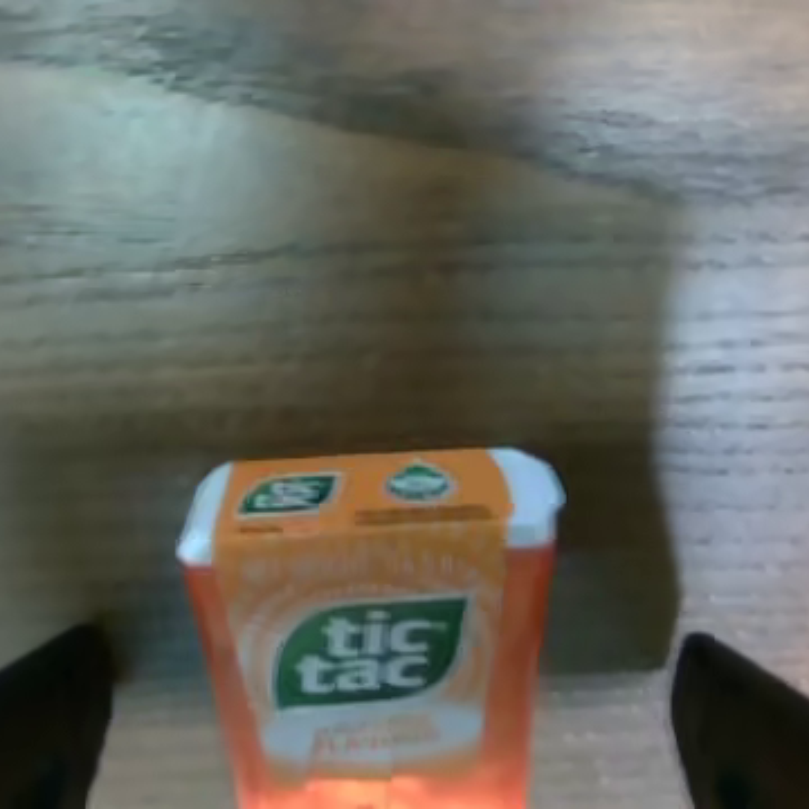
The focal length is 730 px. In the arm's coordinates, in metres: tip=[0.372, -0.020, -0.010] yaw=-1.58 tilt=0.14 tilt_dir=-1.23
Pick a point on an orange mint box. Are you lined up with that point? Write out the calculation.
Orange mint box: pixel (371, 641)
Going straight down, the gripper lands at: (377, 675)
Gap right in the image ≈ -0.002 m
Gap up in the image ≈ 0.020 m
Image right, in the arm's axes = (cos(yaw), sin(yaw)) = (cos(-1.58), sin(-1.58)) = (-0.009, -1.000)
Image up, in the arm's axes = (-sin(yaw), cos(yaw)) = (1.000, -0.009)
Move = gap right × image right + gap up × image up = -0.002 × (-0.009, -1.000) + 0.020 × (1.000, -0.009) = (0.020, 0.002) m
New position = tip + move = (0.372, -0.020) + (0.020, 0.002) = (0.392, -0.018) m
Distance to move = √(0.020² + 0.002²) = 0.02010 m
Lined up (within 0.02 m)? 0.02010 ≥ 0.02, so no
